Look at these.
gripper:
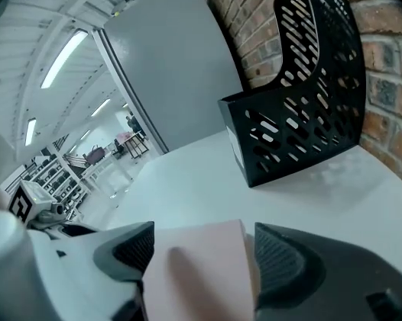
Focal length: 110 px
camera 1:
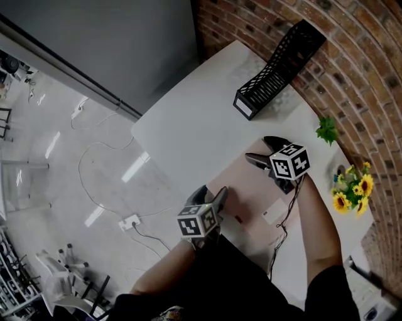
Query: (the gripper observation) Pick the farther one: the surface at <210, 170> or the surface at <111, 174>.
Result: The surface at <111, 174>.
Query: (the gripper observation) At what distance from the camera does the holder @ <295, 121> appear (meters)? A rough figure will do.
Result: 0.11 m.
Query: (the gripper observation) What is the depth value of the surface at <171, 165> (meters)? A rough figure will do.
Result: 0.35 m.
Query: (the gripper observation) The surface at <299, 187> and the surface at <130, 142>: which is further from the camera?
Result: The surface at <130, 142>.
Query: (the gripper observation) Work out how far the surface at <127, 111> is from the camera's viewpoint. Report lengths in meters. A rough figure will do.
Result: 3.89 m.
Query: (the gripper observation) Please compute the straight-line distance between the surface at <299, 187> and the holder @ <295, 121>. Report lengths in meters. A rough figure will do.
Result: 0.09 m.
